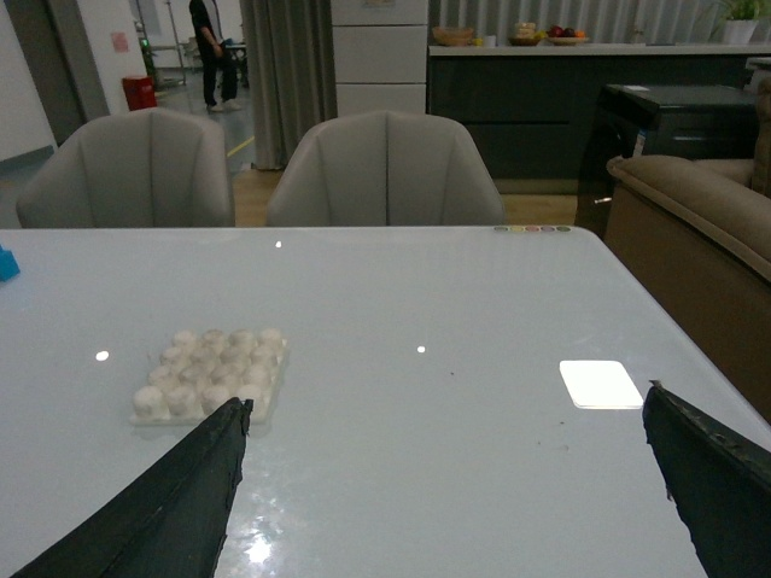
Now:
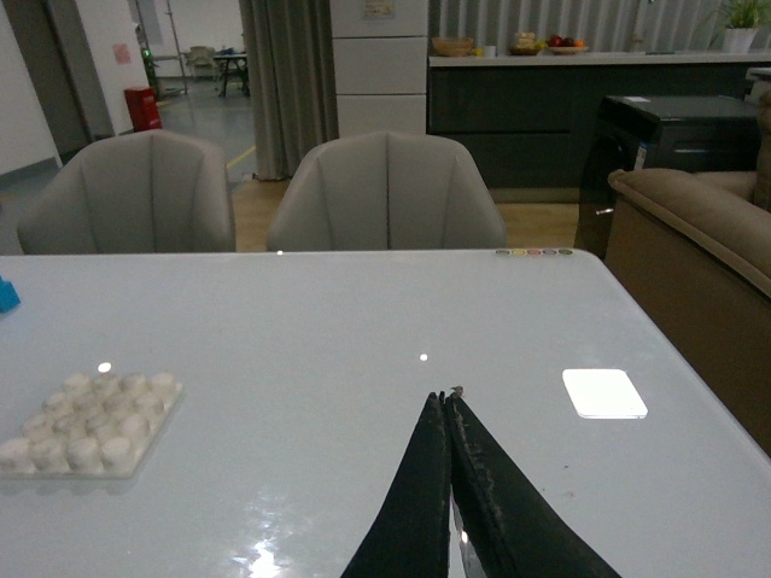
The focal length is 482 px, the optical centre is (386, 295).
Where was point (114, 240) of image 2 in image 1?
[113, 218]
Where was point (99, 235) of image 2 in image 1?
[98, 213]
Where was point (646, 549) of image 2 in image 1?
[641, 497]
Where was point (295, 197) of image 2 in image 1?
[294, 173]
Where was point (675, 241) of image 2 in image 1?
[672, 226]
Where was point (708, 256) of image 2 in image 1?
[706, 239]
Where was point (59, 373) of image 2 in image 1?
[59, 336]
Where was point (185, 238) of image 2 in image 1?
[184, 215]
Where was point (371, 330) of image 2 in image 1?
[370, 298]
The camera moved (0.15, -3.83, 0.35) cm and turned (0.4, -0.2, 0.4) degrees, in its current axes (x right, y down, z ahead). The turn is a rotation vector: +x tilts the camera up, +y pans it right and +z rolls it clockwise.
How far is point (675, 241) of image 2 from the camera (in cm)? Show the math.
In image 1: (672, 226)
Lens distortion: small
Corrected for the turn = (672, 226) rotated by (-0.4, 0.2, -0.4) degrees = (674, 227)
Parallax in y = 227 − 241 = -14 px
Pixels from centre = 227 − 295 = -68 px
Depth = (focal length × move down − pixels from centre × move ahead) / parallax = (482 × (-3.83) − (-68) × 0.35) / (-14) = (-1846.06 − (-23.8)) / (-14) = -1822.26 / (-14) = 130.2 cm
